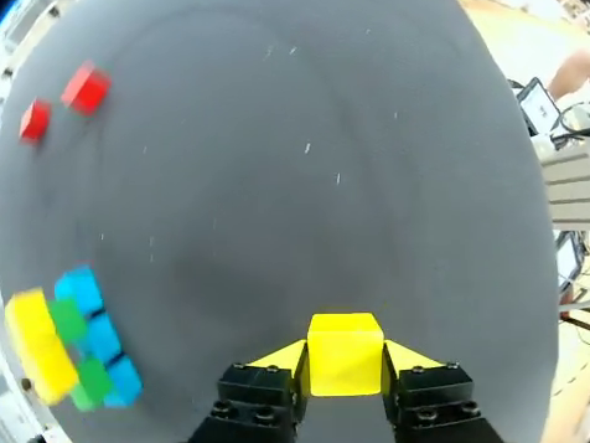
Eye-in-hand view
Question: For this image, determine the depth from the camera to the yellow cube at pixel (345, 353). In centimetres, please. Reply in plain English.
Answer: 9.4 cm from the camera.

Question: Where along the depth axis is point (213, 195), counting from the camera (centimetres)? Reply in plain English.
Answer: It's roughly 15.7 cm from the lens.

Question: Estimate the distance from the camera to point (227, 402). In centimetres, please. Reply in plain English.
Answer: Roughly 6.5 cm.

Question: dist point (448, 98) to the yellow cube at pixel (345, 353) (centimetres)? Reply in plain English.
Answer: That's roughly 17.8 cm.

